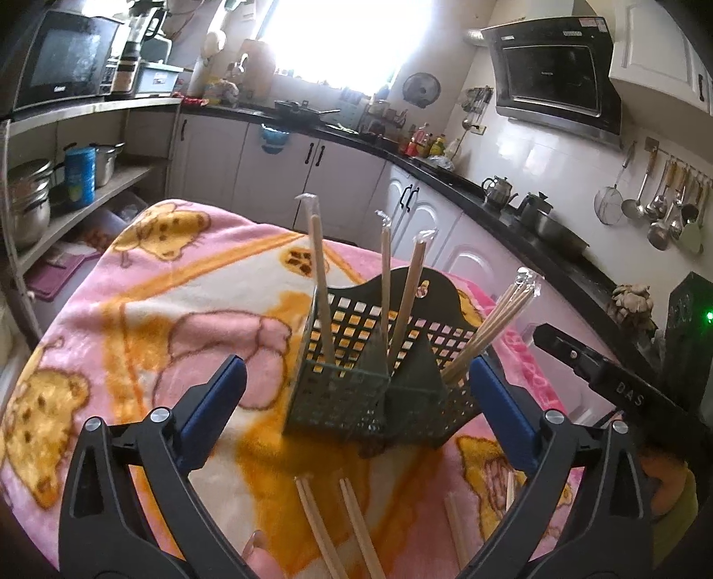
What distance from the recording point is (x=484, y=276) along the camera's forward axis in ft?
2.398

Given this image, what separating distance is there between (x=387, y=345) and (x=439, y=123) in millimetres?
2200

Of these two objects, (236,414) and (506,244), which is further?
(506,244)

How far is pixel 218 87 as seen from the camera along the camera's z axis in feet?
4.210

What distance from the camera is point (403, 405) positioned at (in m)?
0.208

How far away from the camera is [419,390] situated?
0.193 meters

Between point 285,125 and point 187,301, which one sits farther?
point 285,125

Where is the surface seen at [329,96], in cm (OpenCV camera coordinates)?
(-19.4, -136.6, 166.0)

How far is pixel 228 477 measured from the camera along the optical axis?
16.4 cm

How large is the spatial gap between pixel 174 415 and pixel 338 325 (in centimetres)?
18.2

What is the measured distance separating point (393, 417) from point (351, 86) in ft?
7.025

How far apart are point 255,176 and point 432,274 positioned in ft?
4.783

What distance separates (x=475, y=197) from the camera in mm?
1038

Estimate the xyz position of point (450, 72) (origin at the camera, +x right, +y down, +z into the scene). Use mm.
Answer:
(758, -1691, 1615)

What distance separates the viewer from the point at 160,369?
21.3 cm

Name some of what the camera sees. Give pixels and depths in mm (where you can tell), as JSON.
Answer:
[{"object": "pink blanket", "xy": [147, 311], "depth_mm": 249}, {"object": "dark mesh utensil basket", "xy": [356, 392]}]

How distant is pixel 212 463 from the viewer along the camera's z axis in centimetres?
16.8

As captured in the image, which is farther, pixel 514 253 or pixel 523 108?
pixel 523 108
